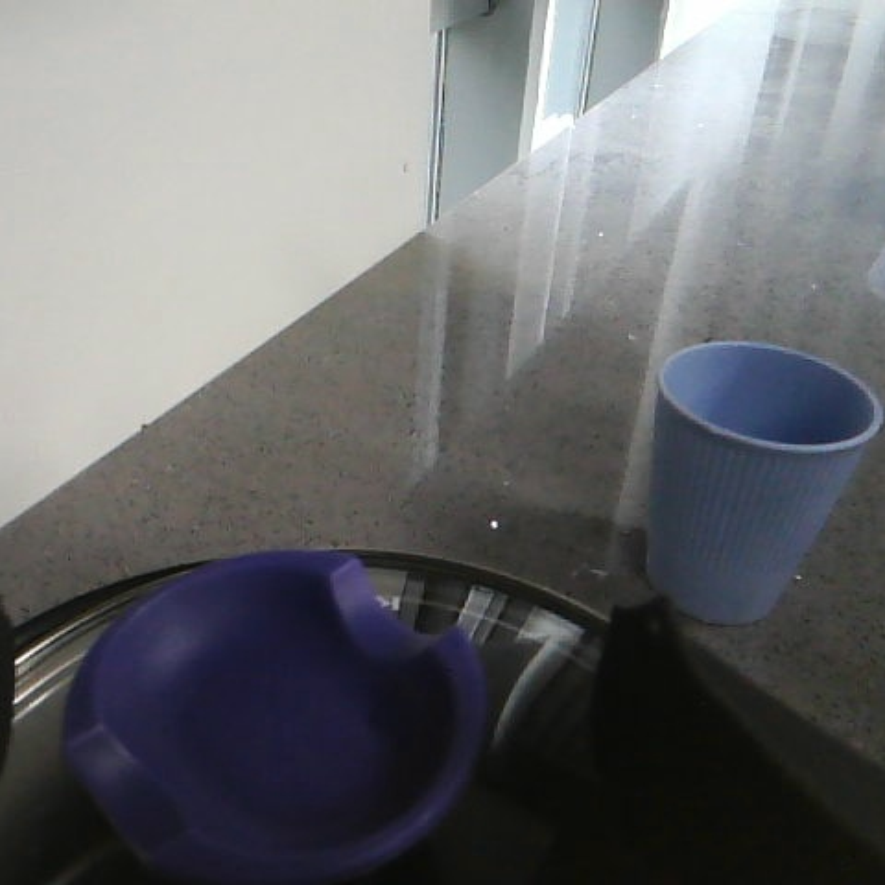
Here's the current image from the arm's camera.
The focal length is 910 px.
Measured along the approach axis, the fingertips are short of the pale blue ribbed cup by 8.7 inches.
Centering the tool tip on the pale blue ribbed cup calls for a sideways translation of 6.8 inches right.
